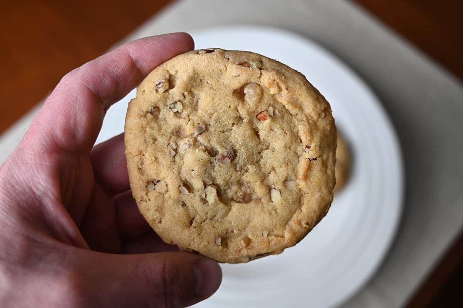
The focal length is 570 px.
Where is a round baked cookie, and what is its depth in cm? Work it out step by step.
Position in the image: (230, 154)
Edges: (143, 80), (312, 226)
Size in the image = √((312 − 143)² + (226 − 80)²) = 223 px
Actual size ≈ 8.1 cm
Distance = focal length × actual size / size in the image = 570 × 8.1 / 223 = 20.7 cm
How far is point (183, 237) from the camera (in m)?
0.209
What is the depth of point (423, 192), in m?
0.301
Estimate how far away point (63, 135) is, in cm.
21.8
